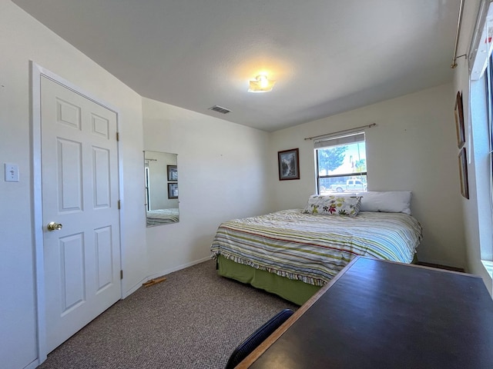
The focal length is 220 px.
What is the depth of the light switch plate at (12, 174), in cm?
139.7
